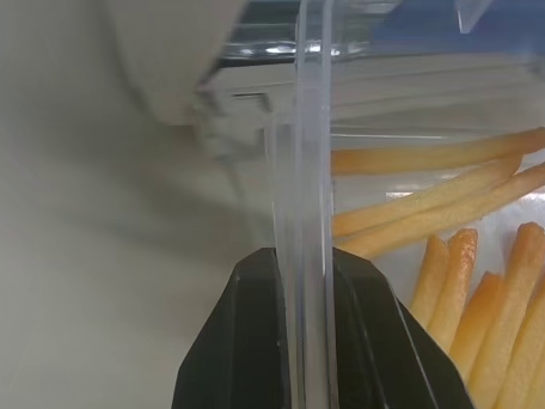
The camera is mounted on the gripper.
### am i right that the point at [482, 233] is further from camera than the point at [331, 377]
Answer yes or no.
Yes.

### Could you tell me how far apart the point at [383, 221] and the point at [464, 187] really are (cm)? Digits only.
2.9

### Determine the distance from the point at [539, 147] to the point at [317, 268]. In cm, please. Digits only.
11.1

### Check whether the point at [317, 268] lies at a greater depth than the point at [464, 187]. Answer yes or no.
No.

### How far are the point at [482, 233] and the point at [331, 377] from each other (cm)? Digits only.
9.1

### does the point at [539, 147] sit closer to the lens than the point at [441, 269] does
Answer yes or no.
No.

